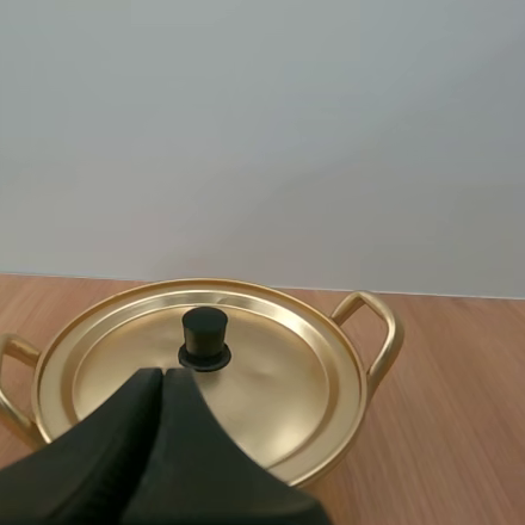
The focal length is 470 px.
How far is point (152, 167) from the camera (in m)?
0.395
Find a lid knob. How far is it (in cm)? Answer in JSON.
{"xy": [203, 353], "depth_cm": 22.6}
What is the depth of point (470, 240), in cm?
40.5
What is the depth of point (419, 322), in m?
0.396
